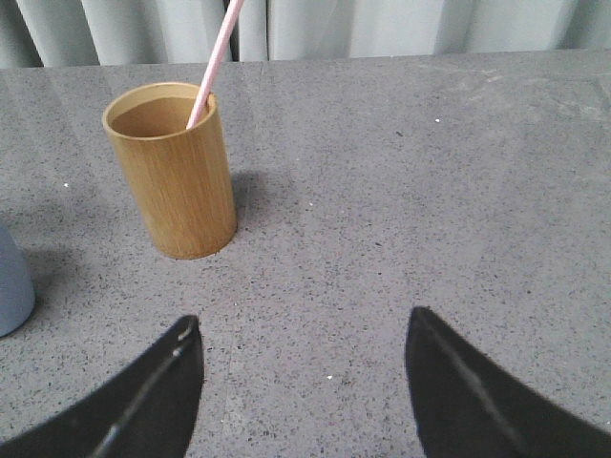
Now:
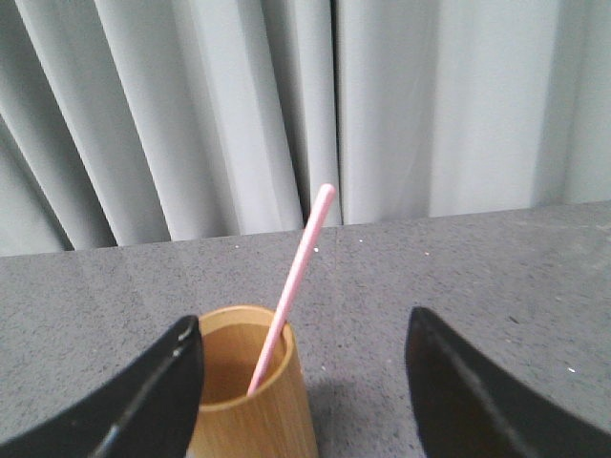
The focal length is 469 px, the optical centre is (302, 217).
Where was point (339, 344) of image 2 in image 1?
[257, 148]
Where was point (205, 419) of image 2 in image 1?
[145, 148]
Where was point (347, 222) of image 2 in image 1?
[272, 58]
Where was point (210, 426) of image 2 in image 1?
[148, 153]
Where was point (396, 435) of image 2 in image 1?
[296, 203]
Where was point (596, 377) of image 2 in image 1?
[450, 170]
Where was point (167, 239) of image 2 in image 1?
[96, 64]
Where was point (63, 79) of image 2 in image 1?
out of view
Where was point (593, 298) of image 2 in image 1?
[463, 120]
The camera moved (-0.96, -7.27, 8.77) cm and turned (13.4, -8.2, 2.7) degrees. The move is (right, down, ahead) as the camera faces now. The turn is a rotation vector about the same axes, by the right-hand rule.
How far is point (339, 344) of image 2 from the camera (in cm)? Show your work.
Same point in image 1: (257, 148)
Lens distortion: small
With the camera's turn undone = (257, 148) rotated by (-13.4, 8.2, -2.7) degrees = (324, 259)
Disparity in y = 259 - 344 = -85 px
Pixels from centre = 259 - 217 = 42 px
Depth = (focal length × move down - pixels from centre × move ahead) / disparity = (469 × (-7.27) - 42 × 8.77) / (-85) = (-3409.63 - 368.34) / (-85) = -3777.97 / (-85) = 44.4 cm
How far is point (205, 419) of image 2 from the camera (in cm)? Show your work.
Same point in image 1: (145, 148)
Lens distortion: small
With the camera's turn undone = (145, 148) rotated by (-13.4, 8.2, -2.7) degrees = (217, 265)
Disparity in y = 265 - 419 = -154 px
Pixels from centre = 265 - 217 = 48 px
Depth = (focal length × move down - pixels from centre × move ahead) / disparity = (469 × (-7.27) - 48 × 8.77) / (-154) = (-3409.63 - 420.96) / (-154) = -3830.59 / (-154) = 24.9 cm
